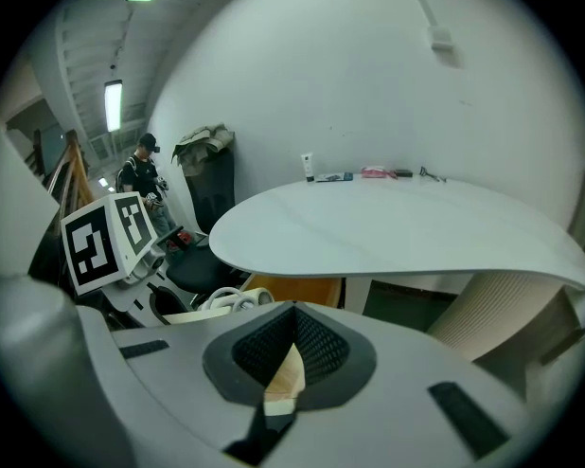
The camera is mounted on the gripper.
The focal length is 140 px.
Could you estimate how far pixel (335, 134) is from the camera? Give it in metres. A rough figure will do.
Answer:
0.53 metres
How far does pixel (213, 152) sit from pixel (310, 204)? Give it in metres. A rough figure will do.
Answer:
0.71 metres
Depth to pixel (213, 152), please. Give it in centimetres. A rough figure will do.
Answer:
69 centimetres
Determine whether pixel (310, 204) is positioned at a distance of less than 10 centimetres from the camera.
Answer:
no
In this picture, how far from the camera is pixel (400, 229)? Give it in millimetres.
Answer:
197 millimetres
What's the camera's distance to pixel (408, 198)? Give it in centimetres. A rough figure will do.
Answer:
29 centimetres
